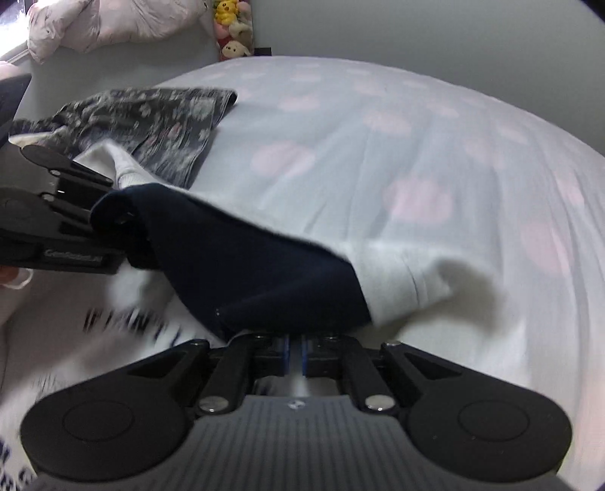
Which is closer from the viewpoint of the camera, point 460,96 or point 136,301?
point 136,301

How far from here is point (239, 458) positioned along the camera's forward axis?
41 mm

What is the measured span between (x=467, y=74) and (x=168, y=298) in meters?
1.624

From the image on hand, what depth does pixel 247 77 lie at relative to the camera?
25.13 inches

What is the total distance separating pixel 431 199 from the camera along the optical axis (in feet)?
0.881

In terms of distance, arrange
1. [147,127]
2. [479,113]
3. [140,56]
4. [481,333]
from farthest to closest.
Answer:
[140,56] → [479,113] → [147,127] → [481,333]

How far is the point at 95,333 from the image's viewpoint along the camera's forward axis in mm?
171

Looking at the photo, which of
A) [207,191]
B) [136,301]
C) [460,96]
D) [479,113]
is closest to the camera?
[136,301]

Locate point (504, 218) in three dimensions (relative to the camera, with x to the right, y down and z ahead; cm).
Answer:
(22.7, -3.7, 24.7)

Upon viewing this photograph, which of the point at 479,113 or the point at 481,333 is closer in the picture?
the point at 481,333

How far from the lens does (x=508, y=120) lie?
1.550 ft

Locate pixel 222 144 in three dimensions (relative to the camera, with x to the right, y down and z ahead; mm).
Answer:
(-103, -150, 362)

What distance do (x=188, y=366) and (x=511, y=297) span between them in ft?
0.784

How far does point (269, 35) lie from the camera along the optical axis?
59.56 inches

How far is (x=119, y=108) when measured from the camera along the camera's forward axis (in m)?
0.338

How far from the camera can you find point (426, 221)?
0.247m

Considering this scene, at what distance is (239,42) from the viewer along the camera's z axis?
1.509 m

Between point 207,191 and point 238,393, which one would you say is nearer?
point 238,393

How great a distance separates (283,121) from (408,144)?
19.3 centimetres

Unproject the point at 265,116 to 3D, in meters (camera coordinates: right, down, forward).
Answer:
(-0.053, -0.224, 0.424)

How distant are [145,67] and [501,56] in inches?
77.15

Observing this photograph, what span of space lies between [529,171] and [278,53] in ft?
6.061

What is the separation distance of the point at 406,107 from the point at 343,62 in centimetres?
44.4
